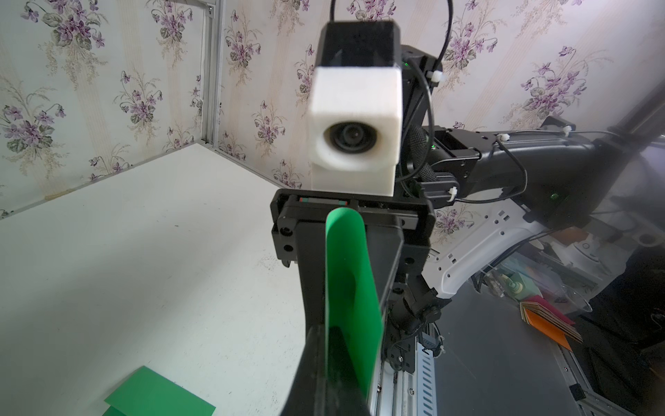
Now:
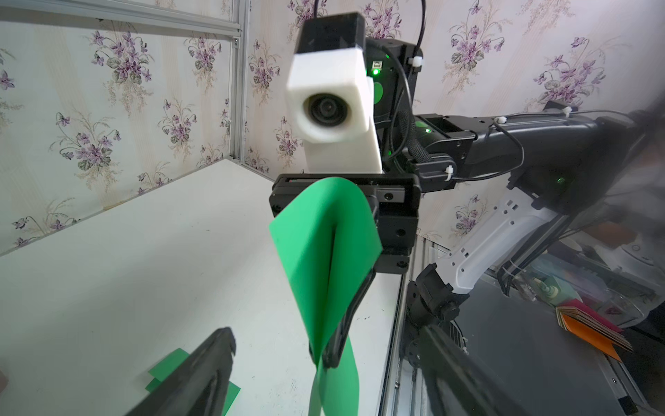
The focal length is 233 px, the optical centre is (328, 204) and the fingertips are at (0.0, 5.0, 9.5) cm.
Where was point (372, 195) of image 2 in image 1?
[395, 230]
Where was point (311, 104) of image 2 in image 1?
[334, 130]
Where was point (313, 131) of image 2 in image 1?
[331, 158]
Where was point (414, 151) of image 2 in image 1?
[422, 170]
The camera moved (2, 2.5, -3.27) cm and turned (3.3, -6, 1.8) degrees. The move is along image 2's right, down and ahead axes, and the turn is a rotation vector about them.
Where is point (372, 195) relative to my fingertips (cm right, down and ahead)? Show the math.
In image 1: (395, 230)
Lens distortion: small
Corrected for the turn = (395, 230) rotated by (-3.3, 6, -1.8) degrees = (424, 242)
Parallax in x = 424 - 372 = 52 px
Pixels from centre = 424 - 328 = 96 px
Depth = (focal length × move right - pixels from centre × move ahead) / parallax = (233 × 2 - 96 × (-3.27)) / 52 = (466 - (-313.92)) / 52 = 779.92 / 52 = 15.0 cm
Right of the camera = (x - centre x) × depth / focal length = (372 - 328) × 15.0 / 233 = 2.8 cm
Down from the camera = (y - centre y) × depth / focal length = (195 - 204) × 15.0 / 233 = -0.6 cm
From the fingertips = (right, down, depth) - fingertips = (2.8, -0.6, 15.0) - (0.0, 5.0, 9.5) = (2.8, -5.6, 5.5) cm
Between the fingers? no
